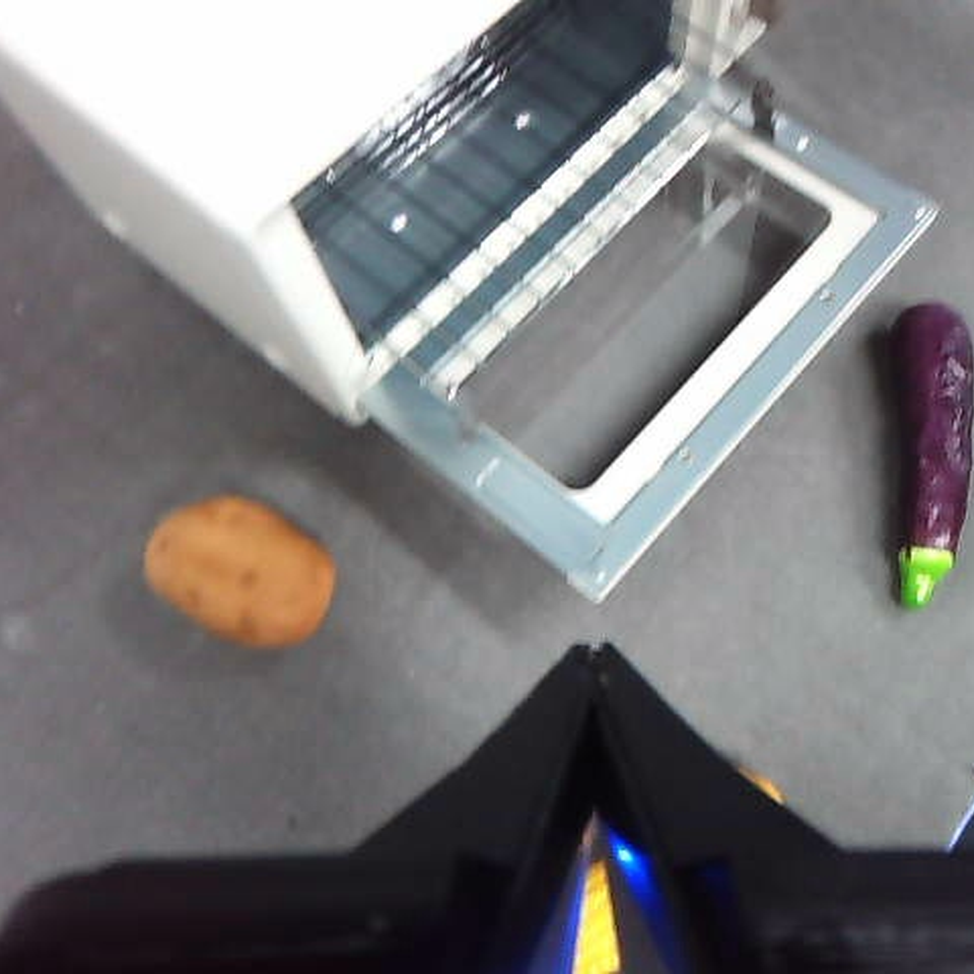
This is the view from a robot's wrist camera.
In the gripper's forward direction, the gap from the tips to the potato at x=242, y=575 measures 28.5 centimeters.
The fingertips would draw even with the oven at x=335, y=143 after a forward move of 24.3 centimeters.
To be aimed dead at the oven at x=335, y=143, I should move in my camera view up.
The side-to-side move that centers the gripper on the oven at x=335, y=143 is 9.1 centimeters to the left.
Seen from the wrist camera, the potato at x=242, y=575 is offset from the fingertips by 16.4 centimeters to the left.
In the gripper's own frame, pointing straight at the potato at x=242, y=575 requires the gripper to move down.
